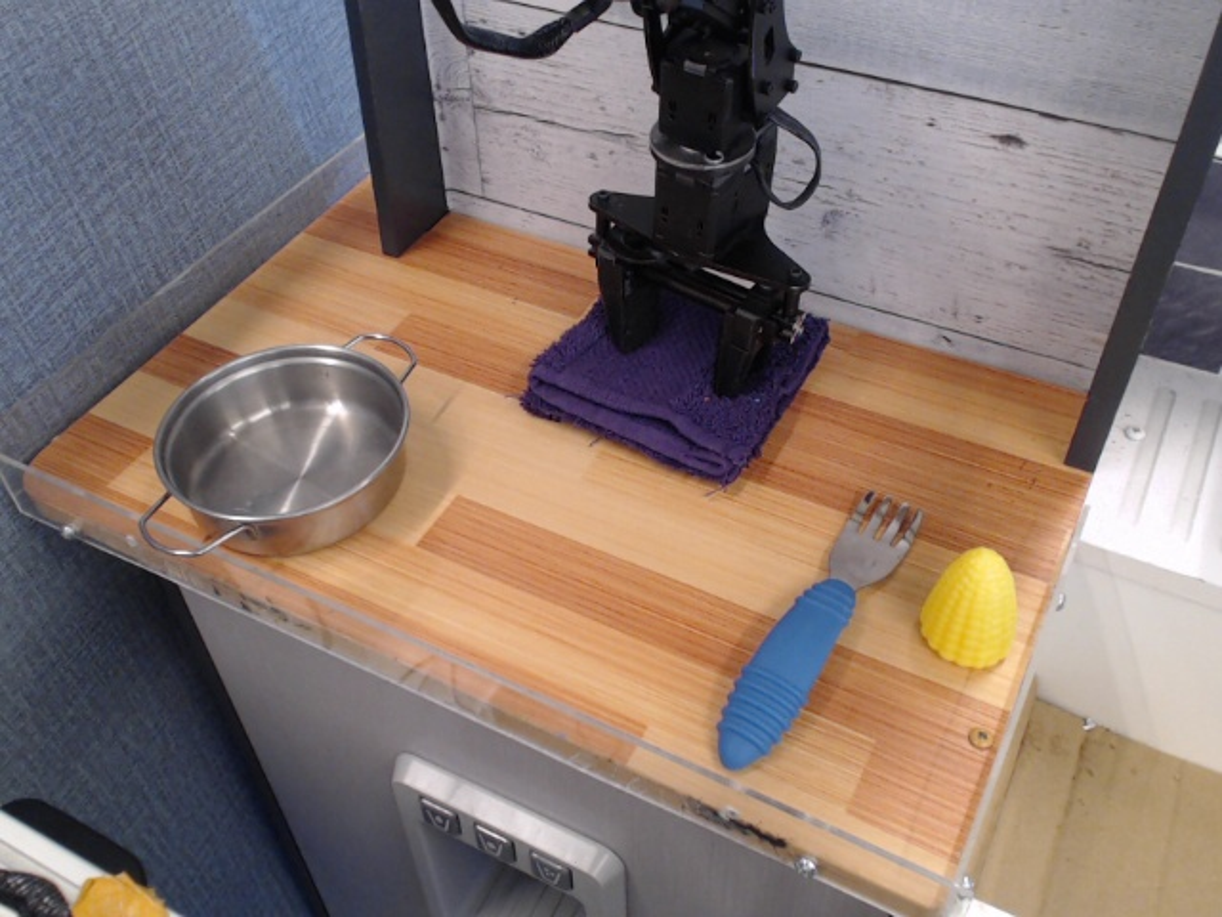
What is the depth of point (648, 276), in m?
0.491
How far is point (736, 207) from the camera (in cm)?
45.4
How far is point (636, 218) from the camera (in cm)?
47.8
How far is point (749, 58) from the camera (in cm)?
39.5
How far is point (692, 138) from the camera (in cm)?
42.6
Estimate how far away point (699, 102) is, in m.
0.415
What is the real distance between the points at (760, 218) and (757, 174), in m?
0.025
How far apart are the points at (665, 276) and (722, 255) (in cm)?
3.3
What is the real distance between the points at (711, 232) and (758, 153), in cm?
3.6
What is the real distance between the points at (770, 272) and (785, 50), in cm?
8.2
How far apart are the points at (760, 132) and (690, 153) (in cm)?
3.4
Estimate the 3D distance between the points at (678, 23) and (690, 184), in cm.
5.8
